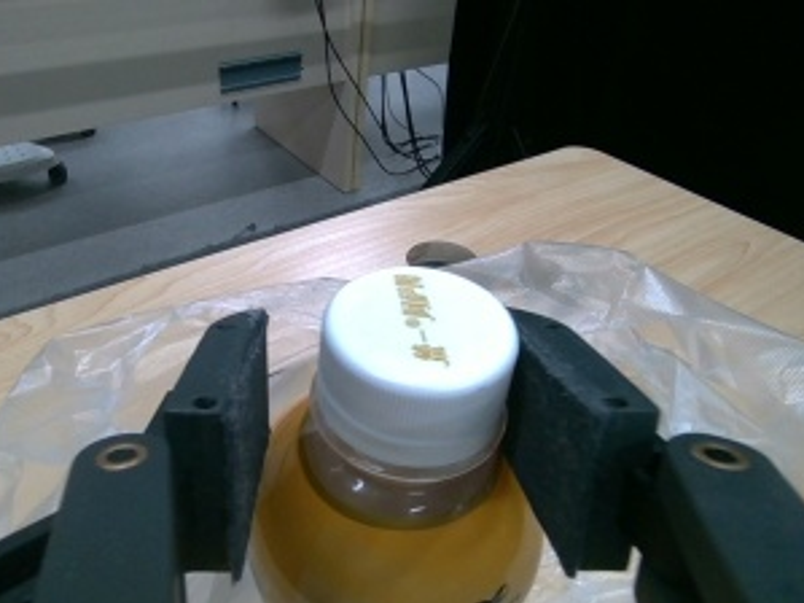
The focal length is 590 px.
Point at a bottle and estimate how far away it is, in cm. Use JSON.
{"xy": [396, 534], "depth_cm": 8.1}
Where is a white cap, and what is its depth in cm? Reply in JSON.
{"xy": [420, 332], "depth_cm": 7.7}
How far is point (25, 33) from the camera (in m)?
1.072
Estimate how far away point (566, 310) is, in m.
0.237
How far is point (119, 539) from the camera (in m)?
0.055
